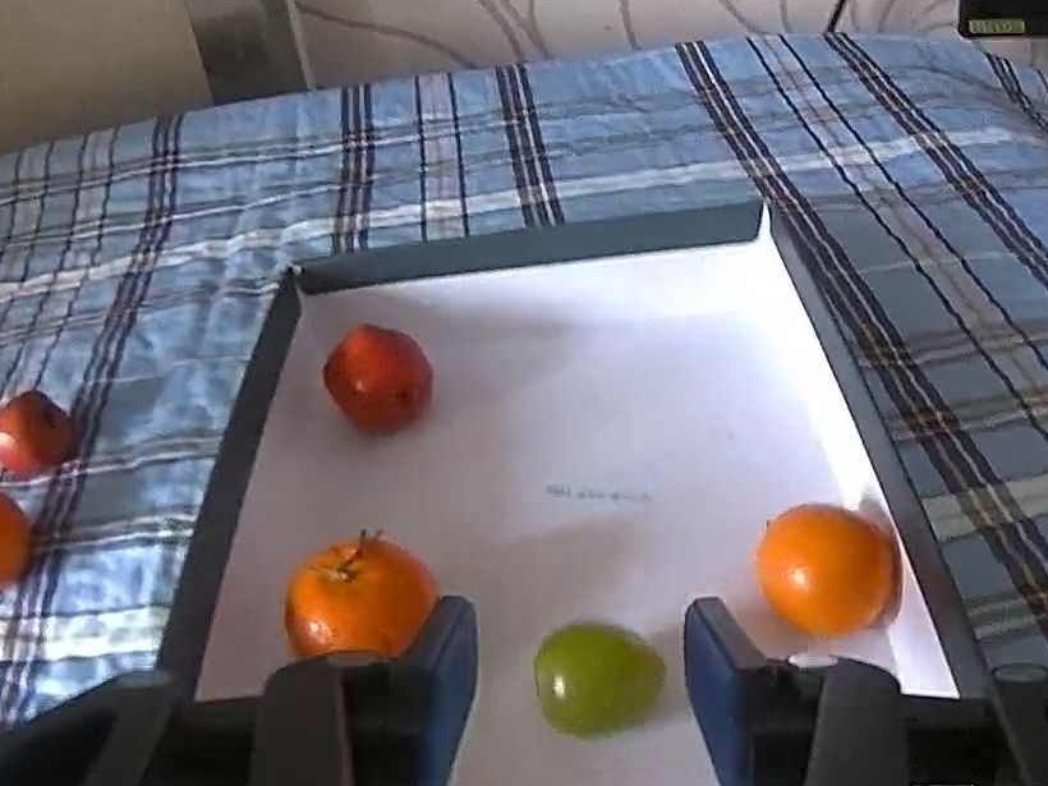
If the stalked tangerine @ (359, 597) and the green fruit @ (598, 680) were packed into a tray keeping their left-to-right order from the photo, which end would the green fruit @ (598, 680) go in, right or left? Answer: right
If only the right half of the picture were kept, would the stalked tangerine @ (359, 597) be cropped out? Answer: yes
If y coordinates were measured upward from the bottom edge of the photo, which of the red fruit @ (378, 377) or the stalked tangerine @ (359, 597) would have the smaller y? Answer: the stalked tangerine
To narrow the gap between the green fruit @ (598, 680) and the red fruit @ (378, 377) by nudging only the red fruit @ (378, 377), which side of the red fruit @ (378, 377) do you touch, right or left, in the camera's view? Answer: left
